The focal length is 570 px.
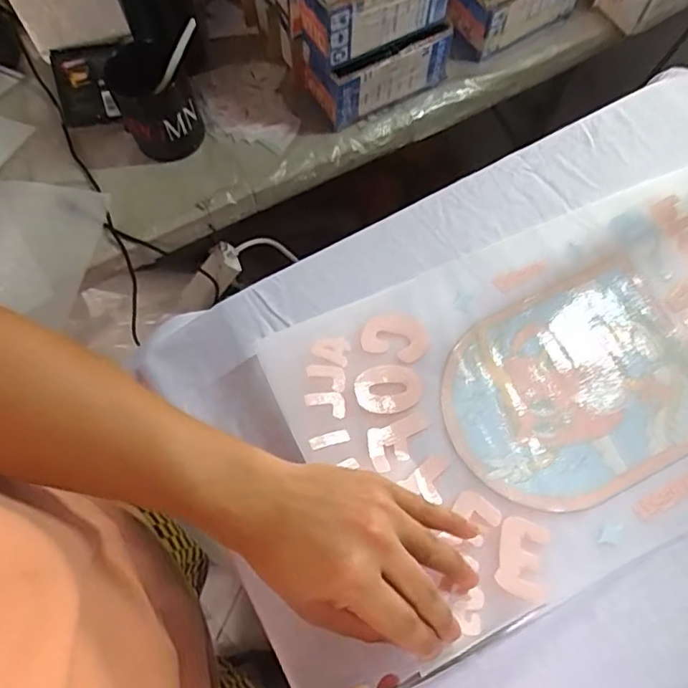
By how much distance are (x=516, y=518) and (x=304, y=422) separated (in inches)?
6.28

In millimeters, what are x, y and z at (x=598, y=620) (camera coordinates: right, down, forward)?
(165, 180, 367)

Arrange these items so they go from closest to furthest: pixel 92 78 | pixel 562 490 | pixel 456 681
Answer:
1. pixel 456 681
2. pixel 562 490
3. pixel 92 78

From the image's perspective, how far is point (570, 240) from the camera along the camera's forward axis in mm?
468

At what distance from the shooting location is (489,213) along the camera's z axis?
0.481 metres

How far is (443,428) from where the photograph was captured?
0.411m

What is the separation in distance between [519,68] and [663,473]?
0.550 metres

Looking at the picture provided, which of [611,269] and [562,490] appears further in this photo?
[611,269]

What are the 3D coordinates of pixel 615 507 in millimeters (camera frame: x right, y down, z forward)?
(189, 114, 394)

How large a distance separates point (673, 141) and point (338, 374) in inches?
14.67

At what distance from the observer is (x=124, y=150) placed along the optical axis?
0.670 meters

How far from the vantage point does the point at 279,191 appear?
0.670 meters

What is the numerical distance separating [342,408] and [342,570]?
0.450 feet

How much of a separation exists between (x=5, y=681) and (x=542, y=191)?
48.8cm

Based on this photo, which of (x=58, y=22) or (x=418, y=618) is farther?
(x=58, y=22)

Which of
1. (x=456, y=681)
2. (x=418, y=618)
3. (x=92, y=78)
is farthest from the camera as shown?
(x=92, y=78)

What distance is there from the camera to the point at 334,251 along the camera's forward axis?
1.529 ft

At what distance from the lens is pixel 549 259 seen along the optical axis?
1.512ft

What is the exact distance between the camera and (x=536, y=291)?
450 mm

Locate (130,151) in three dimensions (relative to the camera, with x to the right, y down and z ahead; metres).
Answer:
(-0.253, -0.228, 0.669)

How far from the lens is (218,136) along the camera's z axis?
2.188ft

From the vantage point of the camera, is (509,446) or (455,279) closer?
(509,446)

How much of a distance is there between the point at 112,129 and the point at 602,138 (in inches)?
21.42
